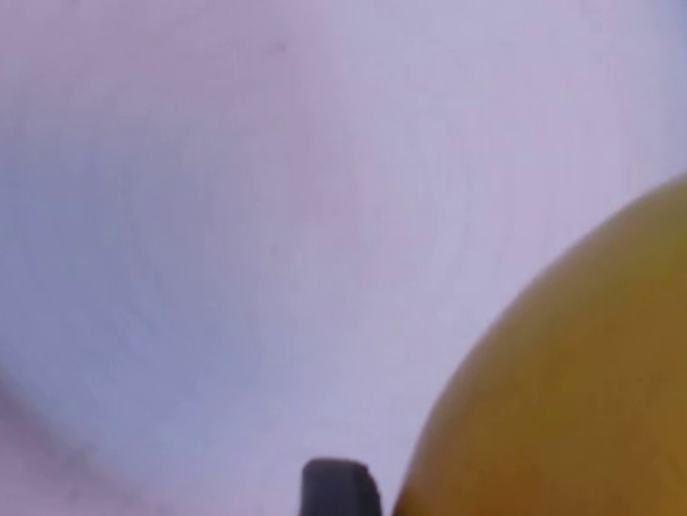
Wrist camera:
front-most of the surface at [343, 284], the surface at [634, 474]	surface at [634, 474]
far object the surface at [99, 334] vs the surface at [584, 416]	surface at [99, 334]
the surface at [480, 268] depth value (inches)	8
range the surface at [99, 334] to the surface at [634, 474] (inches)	6
